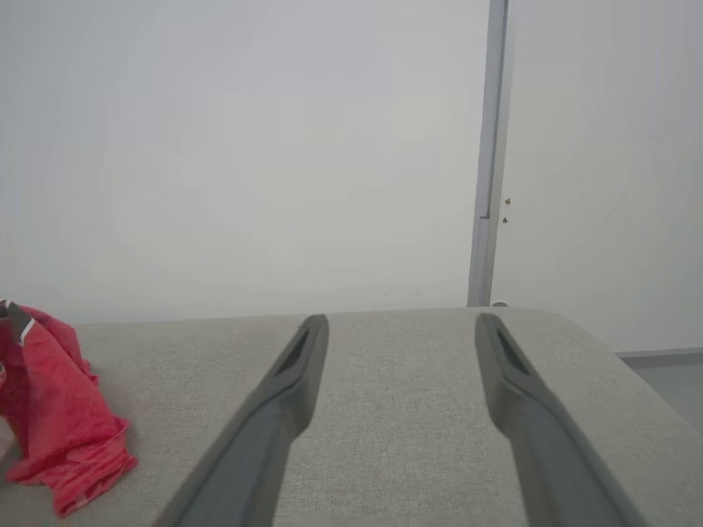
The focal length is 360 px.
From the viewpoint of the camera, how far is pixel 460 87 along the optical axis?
58.7cm

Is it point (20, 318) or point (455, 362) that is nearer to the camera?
point (20, 318)

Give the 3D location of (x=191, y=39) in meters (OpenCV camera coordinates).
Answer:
(-0.232, -0.327, 0.575)

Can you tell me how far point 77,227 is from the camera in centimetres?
66.3

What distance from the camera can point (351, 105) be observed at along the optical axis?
600 millimetres

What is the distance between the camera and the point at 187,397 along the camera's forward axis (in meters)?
0.352

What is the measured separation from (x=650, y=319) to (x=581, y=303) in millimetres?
209

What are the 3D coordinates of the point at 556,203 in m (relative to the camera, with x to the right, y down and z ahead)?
(0.423, -0.127, 0.713)

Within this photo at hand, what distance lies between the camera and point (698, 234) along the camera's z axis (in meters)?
0.729

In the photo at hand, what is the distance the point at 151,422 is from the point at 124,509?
82mm

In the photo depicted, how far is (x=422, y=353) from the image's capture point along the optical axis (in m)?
0.402

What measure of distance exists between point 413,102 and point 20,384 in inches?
23.03

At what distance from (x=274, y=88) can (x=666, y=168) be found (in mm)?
782

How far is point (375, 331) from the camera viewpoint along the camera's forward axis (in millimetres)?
462

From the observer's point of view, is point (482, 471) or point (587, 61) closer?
point (482, 471)

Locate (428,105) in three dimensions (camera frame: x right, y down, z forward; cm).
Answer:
(12.7, -25.9, 59.7)

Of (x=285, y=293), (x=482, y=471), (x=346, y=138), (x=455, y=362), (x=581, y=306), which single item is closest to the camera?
(x=482, y=471)

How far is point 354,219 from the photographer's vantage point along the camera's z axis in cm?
65.7

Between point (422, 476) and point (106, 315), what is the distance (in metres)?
0.689

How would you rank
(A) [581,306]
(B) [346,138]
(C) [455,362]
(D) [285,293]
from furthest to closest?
(A) [581,306] > (D) [285,293] > (B) [346,138] > (C) [455,362]

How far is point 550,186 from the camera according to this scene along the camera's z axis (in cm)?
70.2

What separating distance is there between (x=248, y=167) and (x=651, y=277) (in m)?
0.901

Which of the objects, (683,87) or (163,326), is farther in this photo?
(683,87)
